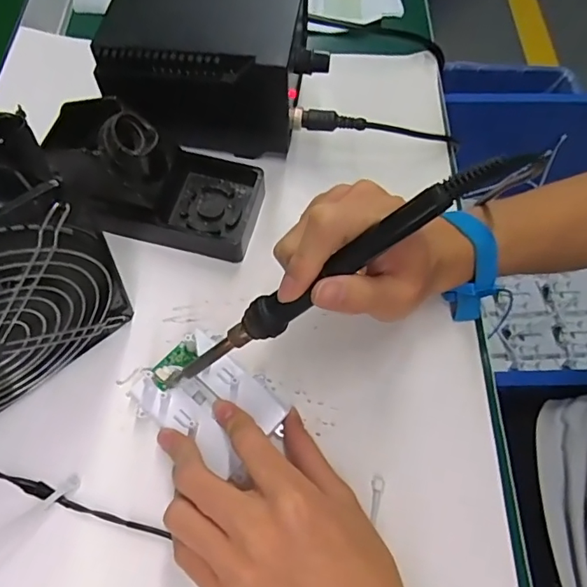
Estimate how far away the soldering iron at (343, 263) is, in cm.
24.5
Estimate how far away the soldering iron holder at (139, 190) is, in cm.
34.4
